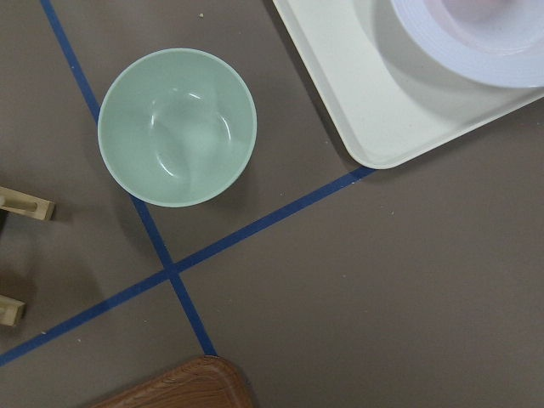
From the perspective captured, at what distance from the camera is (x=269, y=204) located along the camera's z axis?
0.372 meters

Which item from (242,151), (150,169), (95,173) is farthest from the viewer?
(95,173)

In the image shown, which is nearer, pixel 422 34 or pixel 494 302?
pixel 494 302

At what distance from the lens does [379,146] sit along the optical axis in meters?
0.367

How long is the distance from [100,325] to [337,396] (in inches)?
8.99

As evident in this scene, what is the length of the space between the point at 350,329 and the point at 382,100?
214mm

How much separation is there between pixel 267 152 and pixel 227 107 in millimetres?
56

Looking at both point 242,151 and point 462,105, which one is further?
point 462,105

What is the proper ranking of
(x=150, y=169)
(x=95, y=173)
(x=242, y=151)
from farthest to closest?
(x=95, y=173)
(x=150, y=169)
(x=242, y=151)

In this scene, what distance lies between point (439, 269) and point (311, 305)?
0.120 metres

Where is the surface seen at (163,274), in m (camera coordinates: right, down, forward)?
(-0.102, 0.066, 0.373)

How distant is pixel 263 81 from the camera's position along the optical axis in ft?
1.254

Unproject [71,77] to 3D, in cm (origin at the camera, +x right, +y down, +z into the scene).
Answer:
(-20.2, -12.9, 39.8)

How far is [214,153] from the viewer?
37.0cm

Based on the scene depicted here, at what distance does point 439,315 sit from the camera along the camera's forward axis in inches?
13.88

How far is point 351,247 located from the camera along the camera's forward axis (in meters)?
0.364

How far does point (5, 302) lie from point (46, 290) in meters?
0.035

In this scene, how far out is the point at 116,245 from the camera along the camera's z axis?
379 mm

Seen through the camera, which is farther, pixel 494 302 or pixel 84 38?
pixel 84 38

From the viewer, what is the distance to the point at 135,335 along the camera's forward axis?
1.213 ft

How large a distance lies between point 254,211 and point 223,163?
0.053 meters

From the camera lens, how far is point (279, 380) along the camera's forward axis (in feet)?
1.172

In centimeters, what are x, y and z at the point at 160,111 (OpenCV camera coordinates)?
(-10.5, -8.8, 37.1)
